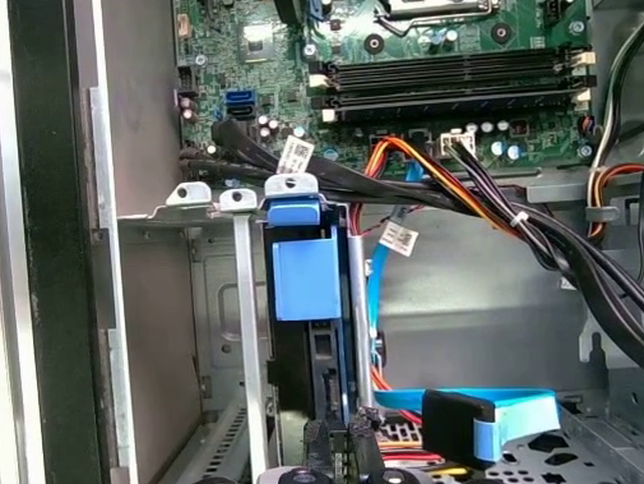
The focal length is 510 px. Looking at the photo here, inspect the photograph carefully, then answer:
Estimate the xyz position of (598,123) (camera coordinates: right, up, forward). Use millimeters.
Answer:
(163, 70, 300)

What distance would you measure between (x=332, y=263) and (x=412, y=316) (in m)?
0.170

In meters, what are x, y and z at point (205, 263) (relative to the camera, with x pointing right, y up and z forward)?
(-0.074, -0.014, 0.320)

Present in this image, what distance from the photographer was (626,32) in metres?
0.305

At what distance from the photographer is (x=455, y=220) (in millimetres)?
319

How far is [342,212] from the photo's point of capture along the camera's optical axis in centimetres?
17.6

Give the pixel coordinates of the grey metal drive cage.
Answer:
[235, 317]

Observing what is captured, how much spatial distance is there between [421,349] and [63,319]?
226 mm

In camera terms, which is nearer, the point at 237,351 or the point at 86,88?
the point at 86,88

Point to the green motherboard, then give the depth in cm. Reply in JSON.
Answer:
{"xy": [409, 47], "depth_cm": 30.1}

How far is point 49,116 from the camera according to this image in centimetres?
14.9

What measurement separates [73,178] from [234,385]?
0.204 m

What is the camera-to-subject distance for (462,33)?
29.9 cm

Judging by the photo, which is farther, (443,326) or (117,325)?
(443,326)

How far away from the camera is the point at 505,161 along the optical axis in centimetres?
30.1

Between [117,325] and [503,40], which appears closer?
[117,325]

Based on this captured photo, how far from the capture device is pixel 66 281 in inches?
5.91

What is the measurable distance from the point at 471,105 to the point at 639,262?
11.5 cm

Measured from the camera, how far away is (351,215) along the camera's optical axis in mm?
252
